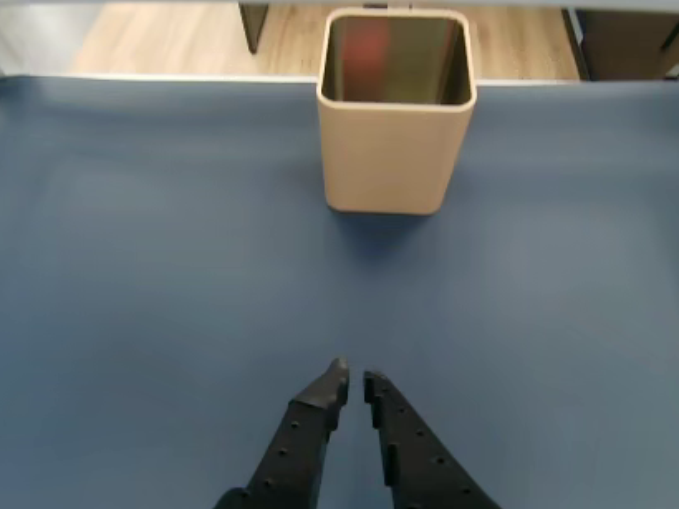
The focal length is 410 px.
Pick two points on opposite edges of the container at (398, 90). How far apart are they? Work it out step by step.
Real size ≈ 6.9 cm
Opposite edges: (320, 110), (470, 112)
Size in the image = √((470 − 320)² + (112 − 110)²) = 150 px
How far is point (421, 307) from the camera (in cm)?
22.8
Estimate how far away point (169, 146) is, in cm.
27.5
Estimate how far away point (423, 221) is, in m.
0.250
